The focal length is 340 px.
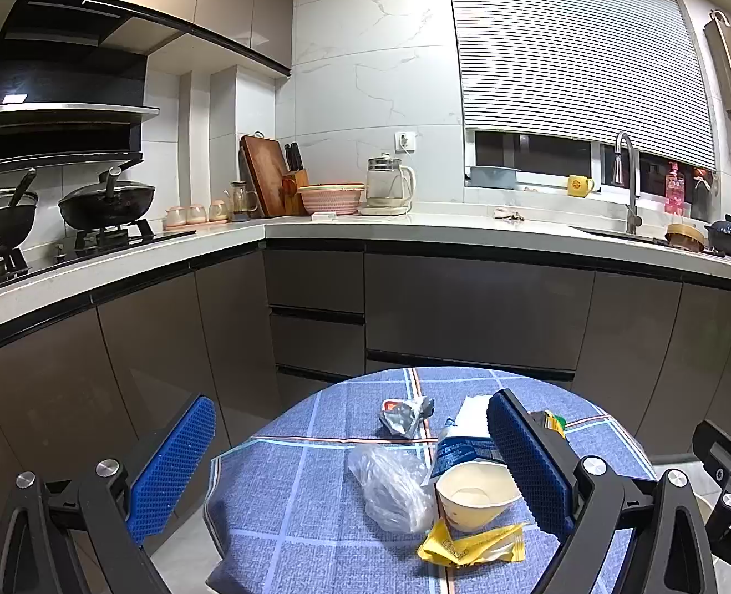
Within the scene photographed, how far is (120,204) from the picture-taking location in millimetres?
734

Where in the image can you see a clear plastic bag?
(390, 486)

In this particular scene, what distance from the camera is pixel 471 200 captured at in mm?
1391

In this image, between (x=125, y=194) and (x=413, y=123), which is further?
(x=413, y=123)

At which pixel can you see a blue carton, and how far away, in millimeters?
(460, 450), 300 millimeters

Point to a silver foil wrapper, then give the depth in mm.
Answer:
(407, 416), 435 mm

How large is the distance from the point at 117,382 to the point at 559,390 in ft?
2.938

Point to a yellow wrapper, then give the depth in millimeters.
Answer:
(471, 544), 250 millimeters

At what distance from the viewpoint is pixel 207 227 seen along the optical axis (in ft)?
3.725

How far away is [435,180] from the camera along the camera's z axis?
4.635 ft

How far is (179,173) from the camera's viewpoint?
1.301m

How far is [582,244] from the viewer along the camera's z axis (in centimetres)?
77.4

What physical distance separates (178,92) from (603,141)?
76.71 inches

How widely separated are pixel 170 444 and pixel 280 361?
118.1cm

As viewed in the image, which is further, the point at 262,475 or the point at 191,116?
the point at 191,116

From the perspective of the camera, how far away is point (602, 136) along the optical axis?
45.04 inches

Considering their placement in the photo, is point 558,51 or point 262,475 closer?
point 262,475

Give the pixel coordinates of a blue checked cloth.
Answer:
[318,585]

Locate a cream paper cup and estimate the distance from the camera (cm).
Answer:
(476,494), 26.7 cm

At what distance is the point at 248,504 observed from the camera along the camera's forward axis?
31.5 cm

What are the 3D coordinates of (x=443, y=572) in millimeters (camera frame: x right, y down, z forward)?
(76, 257, 236)

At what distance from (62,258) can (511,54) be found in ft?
6.112

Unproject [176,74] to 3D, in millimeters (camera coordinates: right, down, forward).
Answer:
(-839, -1015, 1116)
